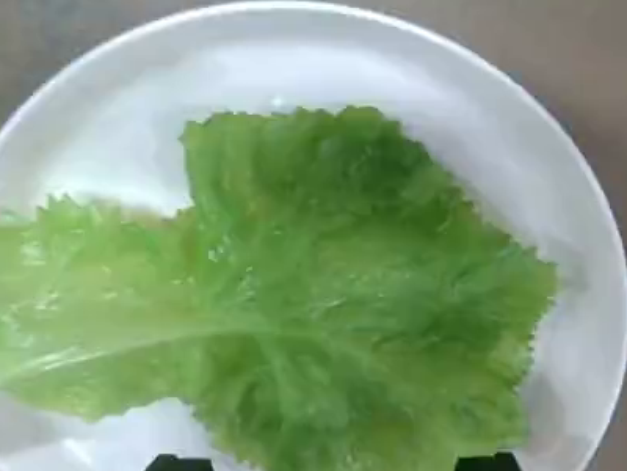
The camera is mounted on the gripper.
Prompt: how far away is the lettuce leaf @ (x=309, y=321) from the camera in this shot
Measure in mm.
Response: About 163 millimetres.

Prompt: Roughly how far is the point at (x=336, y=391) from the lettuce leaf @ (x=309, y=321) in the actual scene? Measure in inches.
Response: Around 0.9 inches.

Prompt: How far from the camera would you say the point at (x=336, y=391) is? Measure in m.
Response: That's 0.166 metres.

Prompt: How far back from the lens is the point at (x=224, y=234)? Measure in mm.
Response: Around 161 millimetres.

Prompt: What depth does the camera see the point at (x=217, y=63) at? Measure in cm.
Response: The depth is 15.2 centimetres.

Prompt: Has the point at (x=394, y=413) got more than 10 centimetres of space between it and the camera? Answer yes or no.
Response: yes

